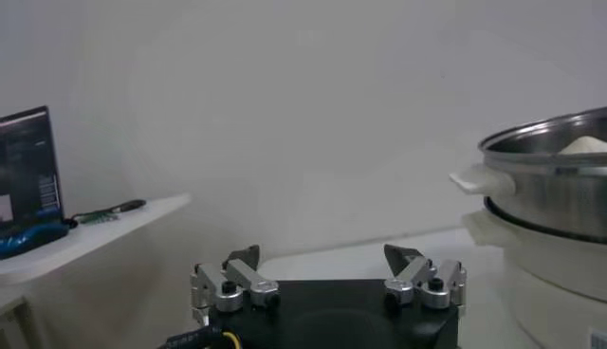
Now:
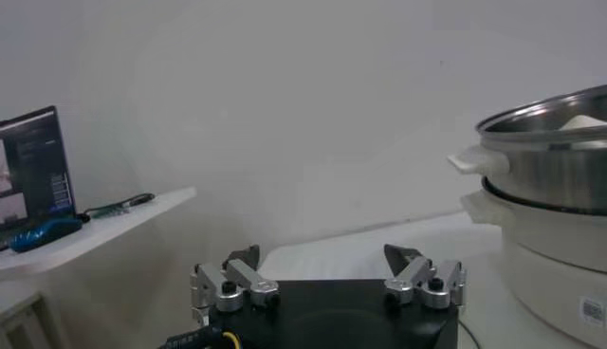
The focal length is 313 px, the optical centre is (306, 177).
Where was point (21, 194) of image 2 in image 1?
[7, 196]
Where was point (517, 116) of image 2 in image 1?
[521, 134]
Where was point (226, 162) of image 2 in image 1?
[221, 169]
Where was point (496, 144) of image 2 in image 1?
[500, 164]
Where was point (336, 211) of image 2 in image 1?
[332, 222]
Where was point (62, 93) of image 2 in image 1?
[56, 93]
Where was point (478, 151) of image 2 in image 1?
[481, 170]
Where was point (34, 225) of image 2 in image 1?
[20, 228]
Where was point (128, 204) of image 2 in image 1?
[118, 210]
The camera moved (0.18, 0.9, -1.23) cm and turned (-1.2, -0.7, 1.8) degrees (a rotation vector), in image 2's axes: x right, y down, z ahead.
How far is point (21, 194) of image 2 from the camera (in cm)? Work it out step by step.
Same point in image 1: (7, 196)
Lens distortion: small
Corrected for the turn = (7, 196) rotated by (1.2, 0.7, -1.8) degrees = (15, 198)
Parallax in x = 15 − 21 = -6 px, too small to triangulate
Depth by eye ≈ 69.6 cm
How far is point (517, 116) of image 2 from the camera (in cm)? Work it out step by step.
Same point in image 1: (521, 134)
Lens distortion: small
Corrected for the turn = (521, 134) rotated by (1.2, 0.7, -1.8) degrees = (526, 120)
Parallax in x = 526 − 517 = 9 px, too small to triangulate
Depth by eye ≈ 43.0 cm
